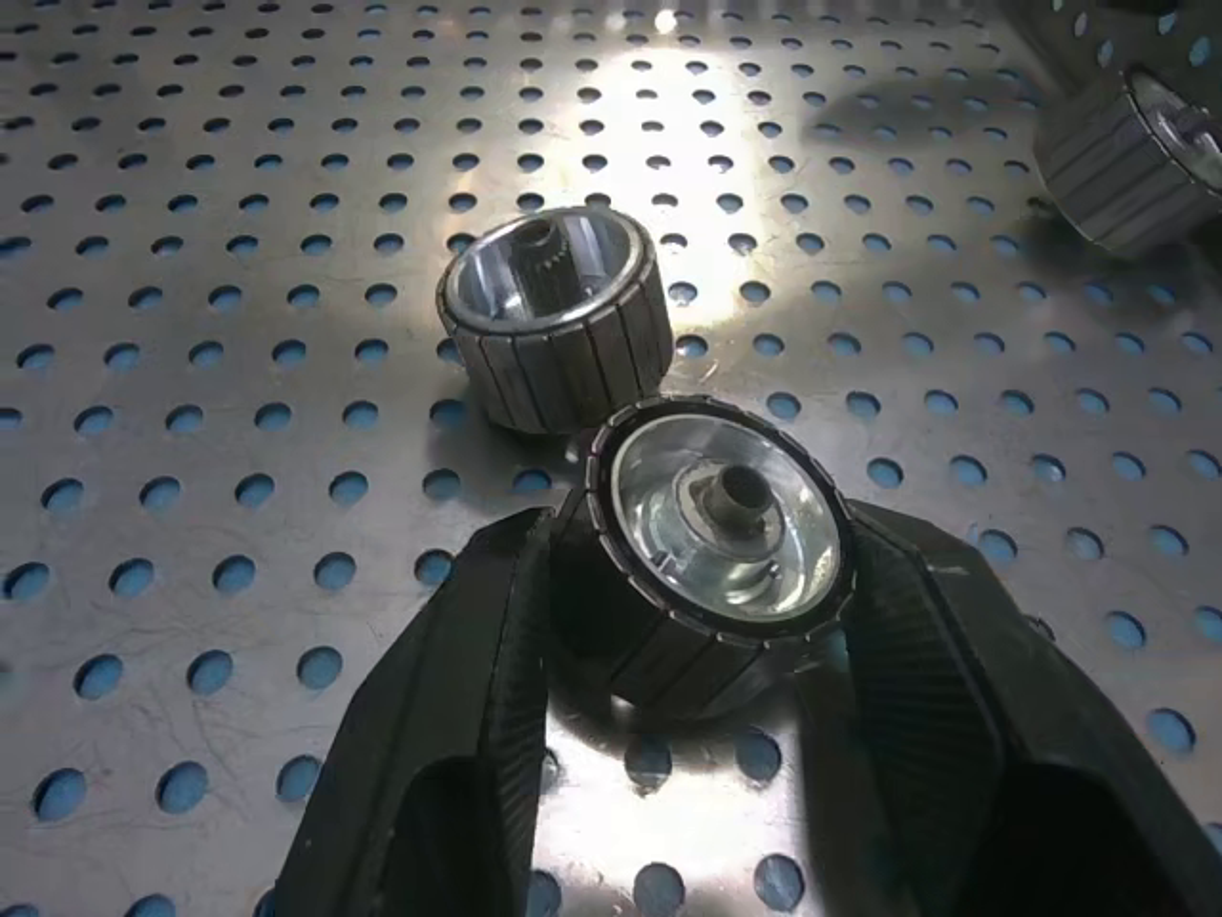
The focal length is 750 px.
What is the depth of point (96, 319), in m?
0.151
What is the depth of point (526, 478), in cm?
13.2
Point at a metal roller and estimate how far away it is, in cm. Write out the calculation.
Pixel: (554, 304)
Edge pixels: (463, 353), (660, 288)
Size in pixels = √((660 − 463)² + (353 − 288)²) = 207 px
Actual size ≈ 3.4 cm
Distance from the camera = focal length × actual size / size in pixels = 750 × 3.4 / 207 = 12.3 cm
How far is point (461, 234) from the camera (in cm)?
17.3
